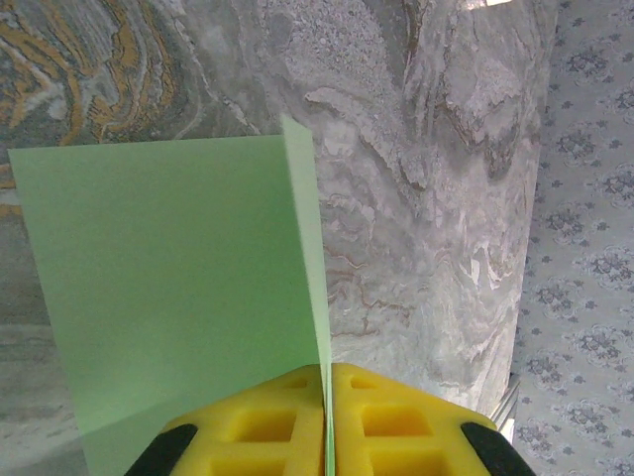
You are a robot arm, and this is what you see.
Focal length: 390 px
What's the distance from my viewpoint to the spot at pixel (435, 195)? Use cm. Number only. 25.7
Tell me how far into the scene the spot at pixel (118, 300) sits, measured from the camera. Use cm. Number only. 9.8
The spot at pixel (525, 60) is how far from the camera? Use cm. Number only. 39.5
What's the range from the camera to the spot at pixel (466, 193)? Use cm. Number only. 30.4
